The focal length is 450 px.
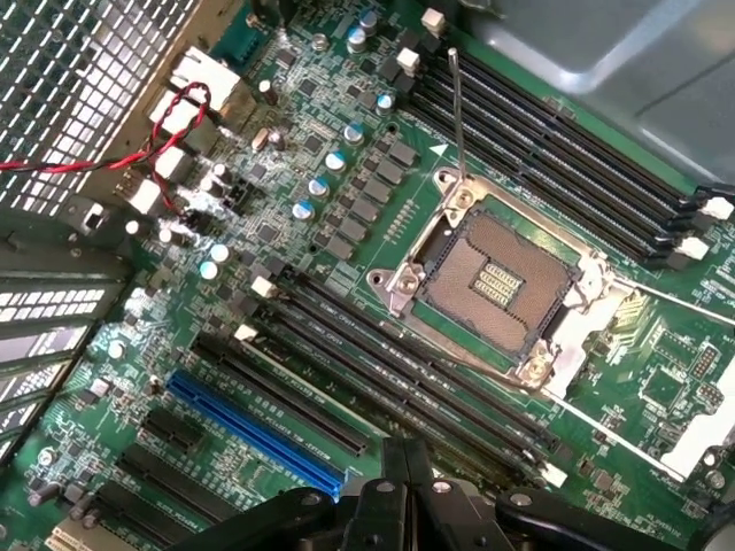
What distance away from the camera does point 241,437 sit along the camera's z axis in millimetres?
199

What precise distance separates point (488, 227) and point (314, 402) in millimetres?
113

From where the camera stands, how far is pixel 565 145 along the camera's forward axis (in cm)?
20.5

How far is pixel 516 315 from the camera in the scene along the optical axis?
0.679 ft

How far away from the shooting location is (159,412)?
204mm

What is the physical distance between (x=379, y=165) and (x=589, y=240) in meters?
0.104

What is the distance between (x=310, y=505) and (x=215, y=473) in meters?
0.134

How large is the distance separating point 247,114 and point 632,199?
0.180m

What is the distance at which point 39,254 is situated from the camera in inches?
6.35

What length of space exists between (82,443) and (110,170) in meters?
0.127

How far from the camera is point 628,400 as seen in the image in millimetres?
209

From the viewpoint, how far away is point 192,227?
0.194 meters

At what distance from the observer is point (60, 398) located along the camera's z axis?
208mm

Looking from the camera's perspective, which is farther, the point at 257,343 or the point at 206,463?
the point at 206,463

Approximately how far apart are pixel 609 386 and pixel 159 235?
220 mm

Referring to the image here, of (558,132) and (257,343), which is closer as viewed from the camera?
(257,343)

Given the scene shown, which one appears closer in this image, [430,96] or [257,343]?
[257,343]

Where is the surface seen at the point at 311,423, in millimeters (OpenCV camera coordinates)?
(-24, 62, 198)

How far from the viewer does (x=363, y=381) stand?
20.7cm

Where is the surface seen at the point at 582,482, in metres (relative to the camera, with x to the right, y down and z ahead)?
(0.101, 0.094, 0.208)

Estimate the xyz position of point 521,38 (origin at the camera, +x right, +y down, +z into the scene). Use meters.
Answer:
(0.070, -0.109, 0.200)
